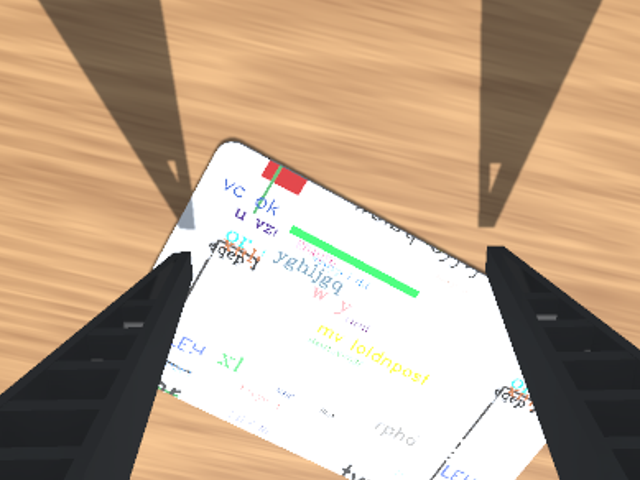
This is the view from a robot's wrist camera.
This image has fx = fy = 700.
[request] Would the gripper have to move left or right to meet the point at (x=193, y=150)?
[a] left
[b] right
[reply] a
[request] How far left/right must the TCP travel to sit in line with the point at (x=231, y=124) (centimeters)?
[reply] left: 1.9cm
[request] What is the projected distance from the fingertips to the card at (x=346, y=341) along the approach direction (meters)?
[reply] 0.006m
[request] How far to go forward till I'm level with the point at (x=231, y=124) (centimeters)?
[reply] 0.9cm
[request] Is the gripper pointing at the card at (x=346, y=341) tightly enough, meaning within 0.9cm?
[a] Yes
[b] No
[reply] b
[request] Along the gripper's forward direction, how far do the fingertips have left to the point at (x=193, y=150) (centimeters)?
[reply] 0.9cm
